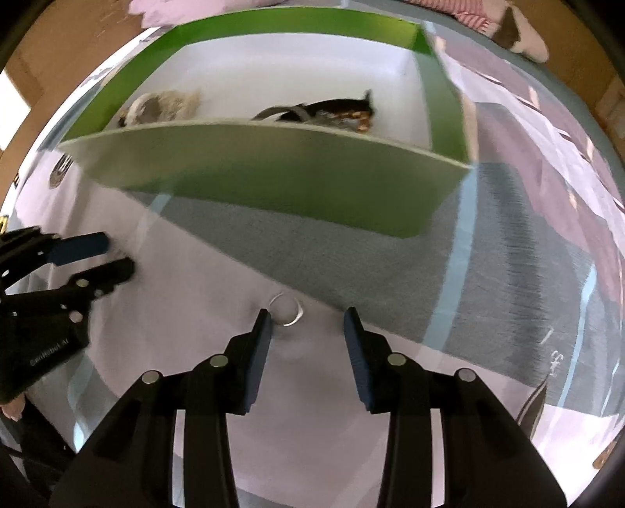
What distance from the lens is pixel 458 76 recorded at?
0.618 ft

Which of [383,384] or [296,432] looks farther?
[296,432]

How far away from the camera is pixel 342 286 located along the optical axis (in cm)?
13.0

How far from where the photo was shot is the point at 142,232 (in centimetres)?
14.4

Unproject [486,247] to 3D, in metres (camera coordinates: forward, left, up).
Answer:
(0.133, -0.123, 0.005)

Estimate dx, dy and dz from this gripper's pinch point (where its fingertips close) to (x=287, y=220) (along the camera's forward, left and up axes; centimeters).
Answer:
(1.3, 1.4, 5.7)

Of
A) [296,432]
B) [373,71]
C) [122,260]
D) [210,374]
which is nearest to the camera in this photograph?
[210,374]

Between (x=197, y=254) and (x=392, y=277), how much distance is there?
0.12 metres

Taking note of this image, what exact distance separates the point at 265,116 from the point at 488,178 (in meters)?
0.18

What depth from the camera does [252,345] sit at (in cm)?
8.8

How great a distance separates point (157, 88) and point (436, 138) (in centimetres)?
28.1

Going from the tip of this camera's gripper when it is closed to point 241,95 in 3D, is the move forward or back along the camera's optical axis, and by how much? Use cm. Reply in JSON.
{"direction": "forward", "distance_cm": 5.5}

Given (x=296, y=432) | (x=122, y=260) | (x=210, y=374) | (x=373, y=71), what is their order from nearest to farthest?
(x=210, y=374), (x=296, y=432), (x=122, y=260), (x=373, y=71)

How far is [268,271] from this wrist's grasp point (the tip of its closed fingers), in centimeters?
3.7

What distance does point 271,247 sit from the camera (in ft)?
0.45

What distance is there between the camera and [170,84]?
19.8cm

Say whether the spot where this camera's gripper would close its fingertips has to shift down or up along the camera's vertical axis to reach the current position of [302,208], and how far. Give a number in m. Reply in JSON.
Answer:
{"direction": "up", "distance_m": 0.062}

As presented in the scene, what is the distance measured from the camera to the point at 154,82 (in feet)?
0.57

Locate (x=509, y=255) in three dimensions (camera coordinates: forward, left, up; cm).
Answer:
(12.8, -14.3, -0.1)

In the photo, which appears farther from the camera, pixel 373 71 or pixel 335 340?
pixel 373 71

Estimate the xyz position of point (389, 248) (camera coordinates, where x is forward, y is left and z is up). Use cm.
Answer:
(13.6, -4.7, 0.4)

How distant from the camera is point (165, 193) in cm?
15.1

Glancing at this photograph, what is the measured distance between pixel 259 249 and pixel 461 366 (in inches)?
5.56

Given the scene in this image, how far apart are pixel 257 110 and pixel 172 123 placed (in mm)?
117

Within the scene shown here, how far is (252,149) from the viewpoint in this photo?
0.09 meters

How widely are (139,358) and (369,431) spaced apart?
0.15 m
